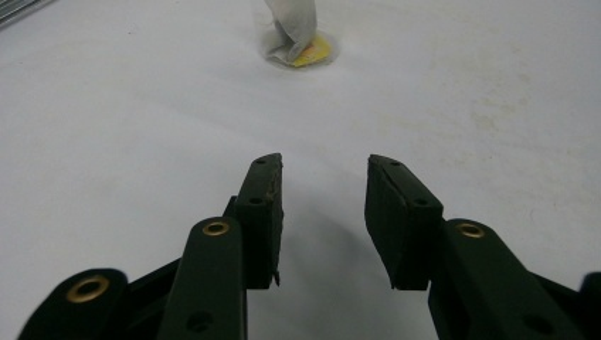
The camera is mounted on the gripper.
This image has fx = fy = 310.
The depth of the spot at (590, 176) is 136 mm.
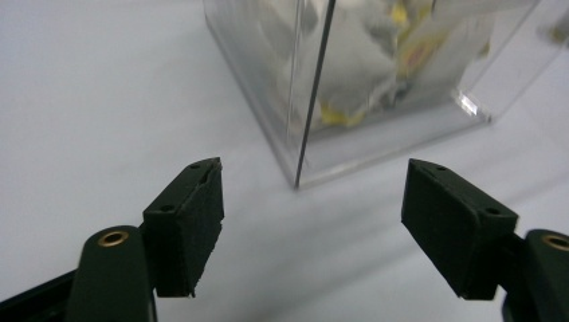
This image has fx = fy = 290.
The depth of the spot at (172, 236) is 67 mm.
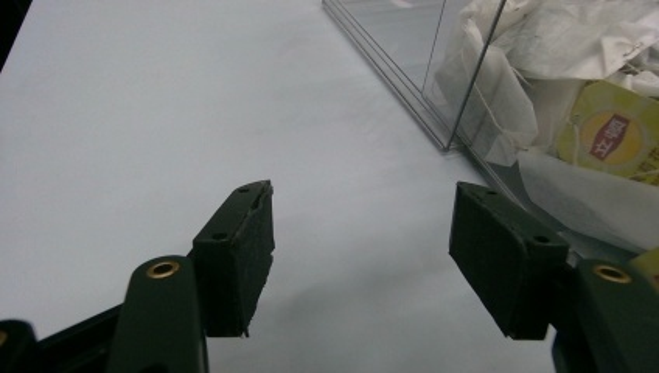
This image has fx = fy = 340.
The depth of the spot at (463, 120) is 159 mm.
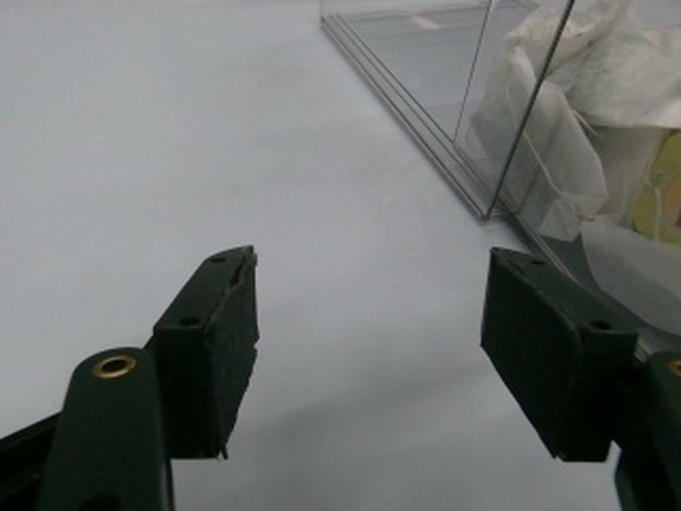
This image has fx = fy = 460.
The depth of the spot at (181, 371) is 66 mm.
